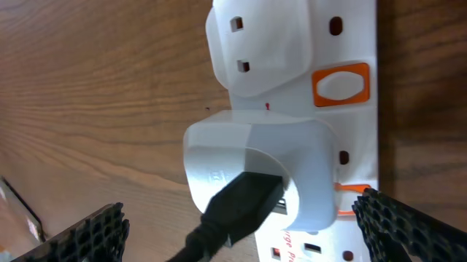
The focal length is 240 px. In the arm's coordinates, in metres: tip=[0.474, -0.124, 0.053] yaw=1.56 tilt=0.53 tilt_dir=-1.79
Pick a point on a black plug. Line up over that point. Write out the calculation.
Black plug: at (241, 207)
Where the gripper would land: (283, 157)
Offset right in the image ≈ 0.013 m (measured in the arm's xy plane; from this camera angle, the point appears left of the landing spot)
Offset up in the image ≈ 0.020 m (measured in the arm's xy plane; from this camera angle, the point appears below the landing spot)
Image right, in the arm's axes = (cos(yaw), sin(yaw)) = (cos(1.56), sin(1.56)) = (0.011, 1.000)
Image up, in the arm's axes = (-sin(yaw), cos(yaw)) = (-1.000, 0.011)
Move = offset right * image right + offset up * image up = 0.013 * (0.011, 1.000) + 0.020 * (-1.000, 0.011) = (-0.020, 0.013) m
Target = tip + move = (0.474, -0.124) + (-0.020, 0.013) = (0.454, -0.111) m
Distance to move = sqrt((-0.020)^2 + 0.013^2) = 0.024 m
Lined up before moving (within 0.02 m)? 0.024 >= 0.02, so no
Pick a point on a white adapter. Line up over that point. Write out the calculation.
White adapter: at (292, 46)
Where the gripper would land: (283, 157)
Offset right in the image ≈ 0.010 m
Offset up in the image ≈ 0.065 m
Image right, in the arm's axes = (cos(yaw), sin(yaw)) = (cos(1.56), sin(1.56)) = (0.011, 1.000)
Image up, in the arm's axes = (-sin(yaw), cos(yaw)) = (-1.000, 0.011)
Move = offset right * image right + offset up * image up = 0.010 * (0.011, 1.000) + 0.065 * (-1.000, 0.011) = (-0.065, 0.011) m
Target = tip + move = (0.474, -0.124) + (-0.065, 0.011) = (0.409, -0.113) m
Distance to move = sqrt((-0.065)^2 + 0.011^2) = 0.066 m
Lined up before moving (within 0.02 m)? 0.066 >= 0.02, so no
